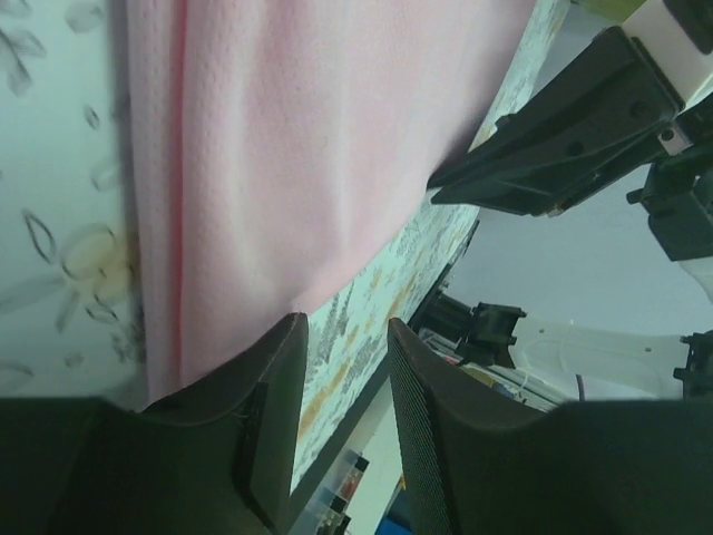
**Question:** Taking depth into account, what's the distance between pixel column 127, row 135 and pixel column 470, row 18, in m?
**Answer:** Approximately 0.176 m.

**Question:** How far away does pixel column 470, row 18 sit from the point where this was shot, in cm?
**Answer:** Somewhere near 19.0 cm.

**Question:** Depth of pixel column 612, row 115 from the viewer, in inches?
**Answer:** Its depth is about 8.9 in.

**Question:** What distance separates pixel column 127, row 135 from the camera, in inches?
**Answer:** It's 2.7 in away.

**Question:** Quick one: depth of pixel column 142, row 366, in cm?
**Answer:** Around 9.9 cm.

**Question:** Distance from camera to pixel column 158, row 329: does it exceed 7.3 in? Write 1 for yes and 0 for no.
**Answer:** 0

